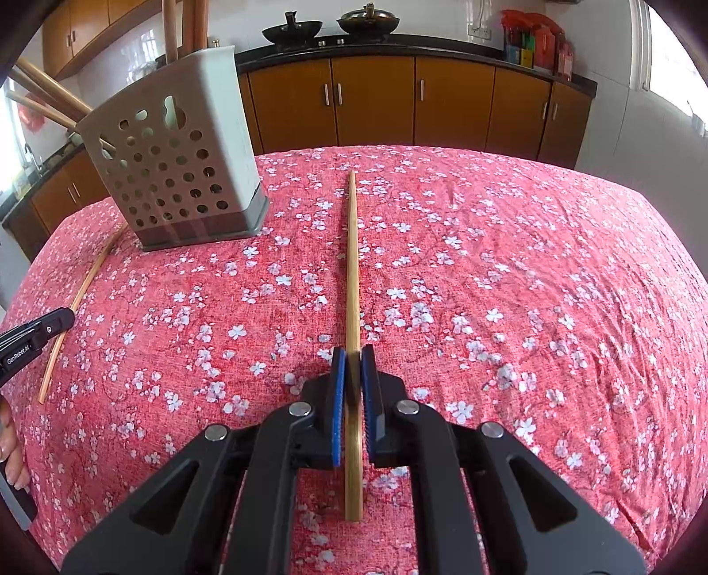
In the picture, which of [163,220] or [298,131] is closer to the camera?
[163,220]

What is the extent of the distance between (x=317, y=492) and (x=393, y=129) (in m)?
1.346

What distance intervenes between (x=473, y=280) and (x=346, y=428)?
11.1cm

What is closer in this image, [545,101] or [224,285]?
[224,285]

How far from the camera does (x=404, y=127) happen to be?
1118 mm

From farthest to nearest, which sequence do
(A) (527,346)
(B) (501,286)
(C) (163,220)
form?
1. (C) (163,220)
2. (B) (501,286)
3. (A) (527,346)

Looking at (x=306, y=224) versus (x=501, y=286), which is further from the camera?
(x=306, y=224)

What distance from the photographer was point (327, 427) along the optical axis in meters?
0.068

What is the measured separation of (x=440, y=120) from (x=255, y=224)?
1.263 meters

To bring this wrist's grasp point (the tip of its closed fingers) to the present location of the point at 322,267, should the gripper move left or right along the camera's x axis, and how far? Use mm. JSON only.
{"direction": "left", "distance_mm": 20}

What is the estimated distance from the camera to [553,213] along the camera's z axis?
205mm

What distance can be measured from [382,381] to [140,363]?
14.5cm

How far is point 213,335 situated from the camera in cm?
13.7

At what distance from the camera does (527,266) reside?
0.528 feet

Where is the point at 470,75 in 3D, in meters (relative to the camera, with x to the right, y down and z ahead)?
(0.536, -0.976, 0.886)

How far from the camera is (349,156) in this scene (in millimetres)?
273

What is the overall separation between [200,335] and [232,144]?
0.397ft

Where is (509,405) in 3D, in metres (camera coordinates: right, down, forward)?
(0.073, 0.055, 0.104)

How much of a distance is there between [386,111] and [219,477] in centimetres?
133.0

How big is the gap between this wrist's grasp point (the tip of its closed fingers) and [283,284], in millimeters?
65

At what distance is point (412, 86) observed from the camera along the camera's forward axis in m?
0.953

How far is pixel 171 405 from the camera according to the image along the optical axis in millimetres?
109

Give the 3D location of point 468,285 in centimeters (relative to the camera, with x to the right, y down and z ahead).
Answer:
(6.8, -0.1, 15.2)

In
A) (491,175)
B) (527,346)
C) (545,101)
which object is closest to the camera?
(527,346)

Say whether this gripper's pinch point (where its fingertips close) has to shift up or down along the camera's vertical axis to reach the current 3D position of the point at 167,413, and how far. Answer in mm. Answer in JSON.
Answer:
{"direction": "down", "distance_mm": 29}

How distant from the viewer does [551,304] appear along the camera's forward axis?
0.137m

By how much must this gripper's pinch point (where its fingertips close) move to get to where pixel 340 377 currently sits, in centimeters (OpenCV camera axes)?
(-0.6, -0.6, -3.9)
